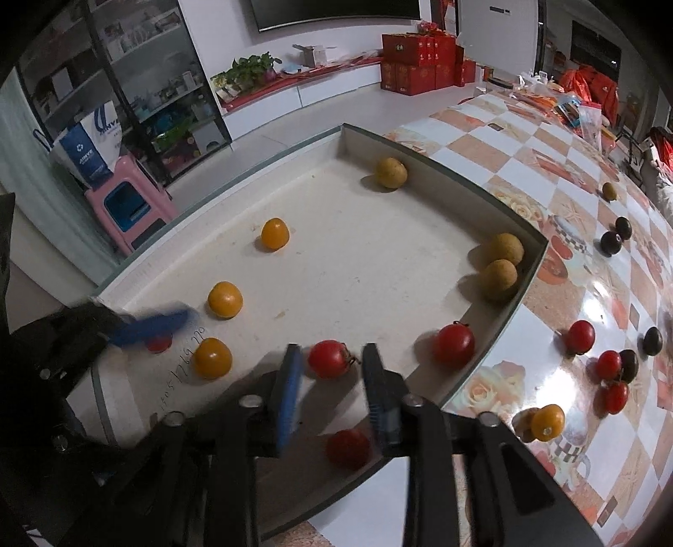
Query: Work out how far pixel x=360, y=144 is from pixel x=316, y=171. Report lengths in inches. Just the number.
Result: 1.9
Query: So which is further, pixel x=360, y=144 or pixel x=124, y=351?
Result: pixel x=360, y=144
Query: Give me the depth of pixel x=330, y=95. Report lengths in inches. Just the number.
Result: 59.7
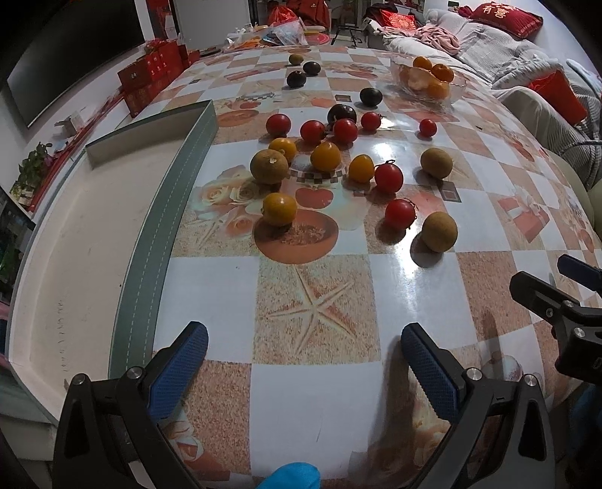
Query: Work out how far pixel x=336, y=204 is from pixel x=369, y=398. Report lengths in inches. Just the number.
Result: 4.8
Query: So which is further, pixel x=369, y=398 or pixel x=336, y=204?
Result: pixel x=336, y=204
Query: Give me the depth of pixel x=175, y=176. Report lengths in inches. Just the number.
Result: 5.2
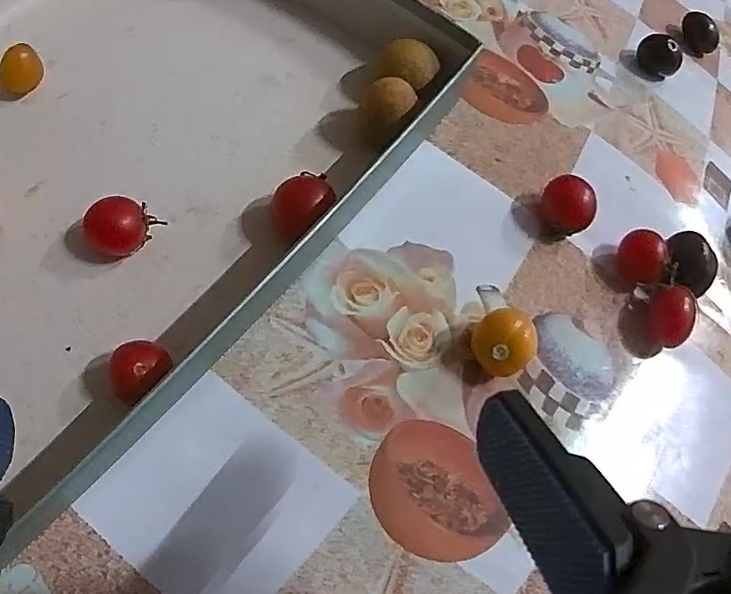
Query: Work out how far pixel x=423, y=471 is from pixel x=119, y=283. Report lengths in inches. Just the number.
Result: 4.5
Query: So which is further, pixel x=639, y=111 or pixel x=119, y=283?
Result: pixel x=639, y=111
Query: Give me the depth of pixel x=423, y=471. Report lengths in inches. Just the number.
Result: 6.7
